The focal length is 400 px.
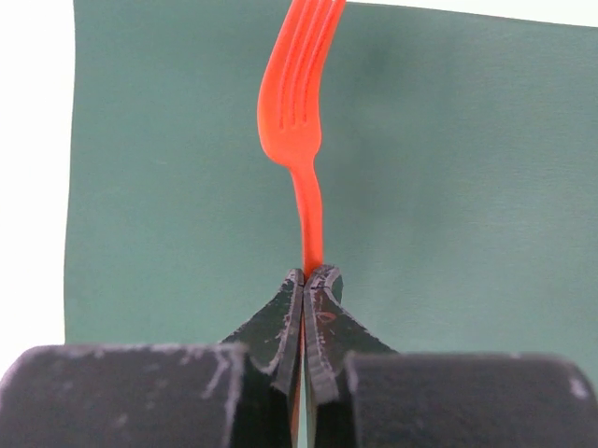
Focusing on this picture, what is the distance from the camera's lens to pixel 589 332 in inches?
7.96

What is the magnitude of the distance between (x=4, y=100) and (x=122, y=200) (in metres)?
0.11

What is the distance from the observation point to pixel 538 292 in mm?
205

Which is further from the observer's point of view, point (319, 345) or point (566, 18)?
point (566, 18)

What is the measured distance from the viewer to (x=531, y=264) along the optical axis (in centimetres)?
20.4

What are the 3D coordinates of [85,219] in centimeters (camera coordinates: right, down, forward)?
(-14.3, -0.3, 27.2)

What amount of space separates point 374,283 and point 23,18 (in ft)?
0.90

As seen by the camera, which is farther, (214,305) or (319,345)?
(214,305)

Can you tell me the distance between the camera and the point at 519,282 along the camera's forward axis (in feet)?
0.68

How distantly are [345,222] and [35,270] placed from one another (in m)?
0.23

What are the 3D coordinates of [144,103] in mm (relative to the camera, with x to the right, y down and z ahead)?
(-93, -73, 245)

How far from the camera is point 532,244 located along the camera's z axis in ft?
0.66

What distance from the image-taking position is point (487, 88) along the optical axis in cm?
19.5

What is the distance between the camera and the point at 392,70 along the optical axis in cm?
20.5

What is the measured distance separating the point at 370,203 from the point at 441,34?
0.09m

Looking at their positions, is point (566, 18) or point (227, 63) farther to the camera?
point (227, 63)

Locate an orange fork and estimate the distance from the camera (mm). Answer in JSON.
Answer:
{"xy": [296, 104], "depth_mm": 111}

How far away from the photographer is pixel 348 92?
0.21 meters
